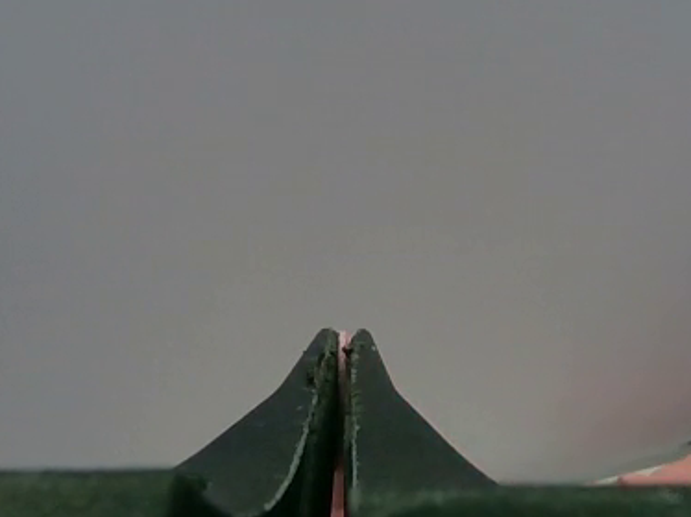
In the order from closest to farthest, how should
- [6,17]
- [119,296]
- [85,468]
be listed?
1. [6,17]
2. [119,296]
3. [85,468]

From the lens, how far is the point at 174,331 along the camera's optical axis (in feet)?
2.317

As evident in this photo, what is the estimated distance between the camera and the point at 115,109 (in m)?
0.598

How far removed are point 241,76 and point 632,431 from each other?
2.473 ft

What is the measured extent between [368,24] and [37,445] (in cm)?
51.1

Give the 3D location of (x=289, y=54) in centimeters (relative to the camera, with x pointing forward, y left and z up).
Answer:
(62.3, 4.8, 17.6)

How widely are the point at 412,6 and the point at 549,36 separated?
0.151 metres

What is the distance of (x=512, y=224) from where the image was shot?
2.560 feet

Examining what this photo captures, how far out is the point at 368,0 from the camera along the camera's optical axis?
62.3 cm

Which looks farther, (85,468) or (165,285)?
(85,468)

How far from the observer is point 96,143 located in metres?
0.605

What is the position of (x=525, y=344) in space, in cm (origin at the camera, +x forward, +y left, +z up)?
(86.6, -21.9, -10.4)

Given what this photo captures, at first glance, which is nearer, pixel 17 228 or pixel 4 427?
pixel 17 228

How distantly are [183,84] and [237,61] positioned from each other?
48mm

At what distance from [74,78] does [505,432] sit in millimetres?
658

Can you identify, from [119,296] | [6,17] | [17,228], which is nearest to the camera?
[6,17]

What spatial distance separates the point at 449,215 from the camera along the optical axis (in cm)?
74.9

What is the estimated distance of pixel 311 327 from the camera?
2.477 ft

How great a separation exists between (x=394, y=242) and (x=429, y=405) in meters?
0.230

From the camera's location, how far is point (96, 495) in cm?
3.4

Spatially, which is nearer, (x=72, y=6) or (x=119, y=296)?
(x=72, y=6)

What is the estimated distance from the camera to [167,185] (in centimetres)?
64.1

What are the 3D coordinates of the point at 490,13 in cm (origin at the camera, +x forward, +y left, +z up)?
(66.4, -13.5, 22.8)
